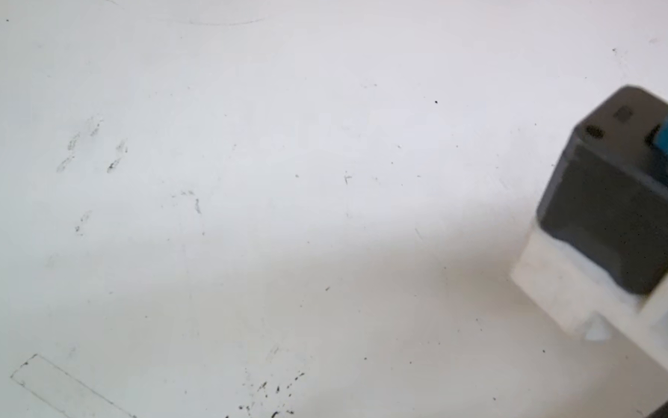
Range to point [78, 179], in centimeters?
30.5
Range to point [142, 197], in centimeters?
29.6
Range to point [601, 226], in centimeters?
9.6
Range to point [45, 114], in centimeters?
34.2
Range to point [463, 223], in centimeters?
27.4
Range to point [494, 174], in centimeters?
29.9
